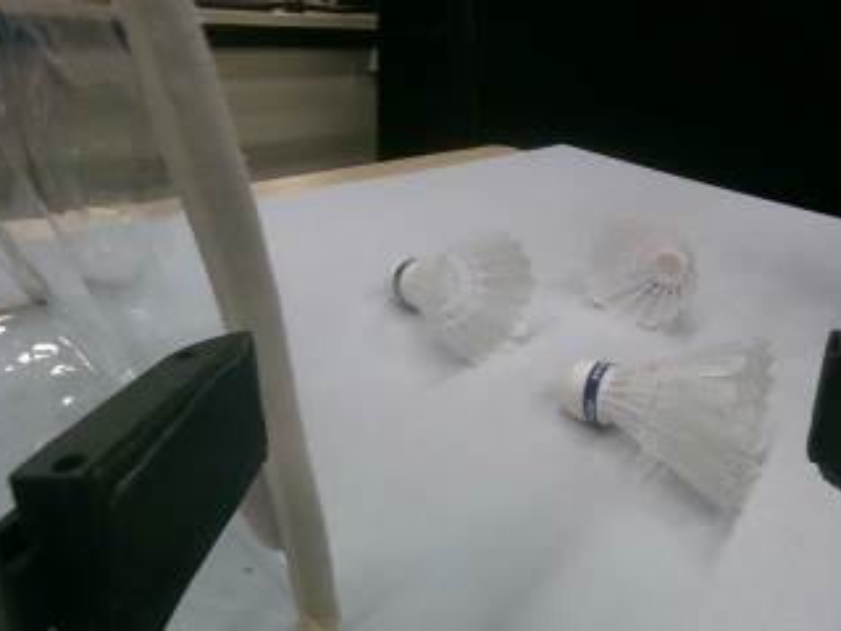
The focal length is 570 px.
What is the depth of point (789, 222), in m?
0.513
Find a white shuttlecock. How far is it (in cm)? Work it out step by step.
Location: (469, 287)
Opposite edges: (424, 315), (532, 281)
Span in pixels = √((532 − 424)² + (315 − 281)²) = 113 px
True span ≈ 5.9 cm
Distance = focal length × true span / span in pixels = 570 × 5.9 / 113 = 29.8 cm
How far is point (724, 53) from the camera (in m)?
0.810
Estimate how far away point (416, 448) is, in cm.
21.9
